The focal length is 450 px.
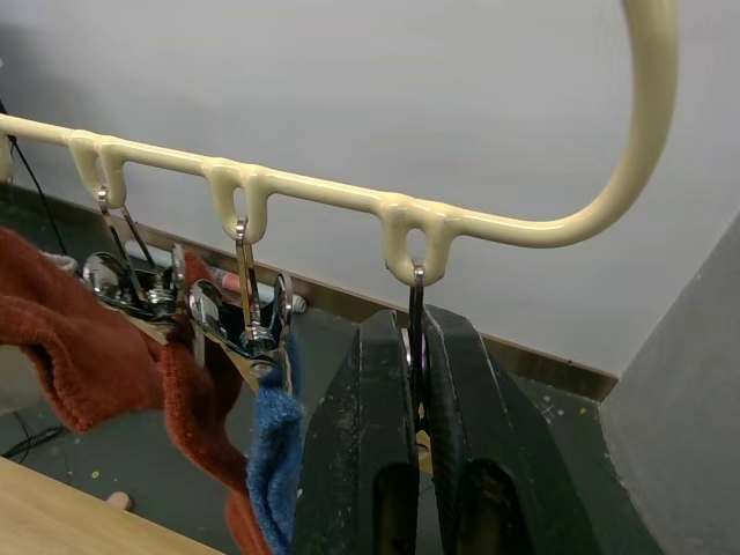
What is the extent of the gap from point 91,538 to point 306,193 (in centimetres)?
27.1

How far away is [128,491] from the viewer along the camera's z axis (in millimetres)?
827

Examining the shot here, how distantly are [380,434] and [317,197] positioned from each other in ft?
0.222

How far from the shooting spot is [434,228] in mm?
100

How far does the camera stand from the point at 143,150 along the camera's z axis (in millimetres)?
128

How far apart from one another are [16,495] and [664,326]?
0.994m

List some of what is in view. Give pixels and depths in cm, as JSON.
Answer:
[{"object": "thin metal clip", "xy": [416, 304], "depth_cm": 10.0}]

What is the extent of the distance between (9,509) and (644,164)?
360 millimetres

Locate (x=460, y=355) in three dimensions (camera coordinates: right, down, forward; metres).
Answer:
(0.015, 0.014, 0.077)

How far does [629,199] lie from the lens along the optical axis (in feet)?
0.271

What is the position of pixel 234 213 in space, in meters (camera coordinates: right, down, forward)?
(-0.039, -0.017, 0.128)

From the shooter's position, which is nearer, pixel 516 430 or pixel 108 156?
pixel 516 430

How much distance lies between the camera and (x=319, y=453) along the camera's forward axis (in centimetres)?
6.2

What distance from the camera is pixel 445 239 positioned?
10.0 centimetres

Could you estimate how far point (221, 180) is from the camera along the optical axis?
0.394ft

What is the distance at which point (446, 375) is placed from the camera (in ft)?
0.239

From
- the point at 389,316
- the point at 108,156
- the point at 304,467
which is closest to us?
the point at 304,467

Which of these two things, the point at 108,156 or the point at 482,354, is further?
the point at 108,156
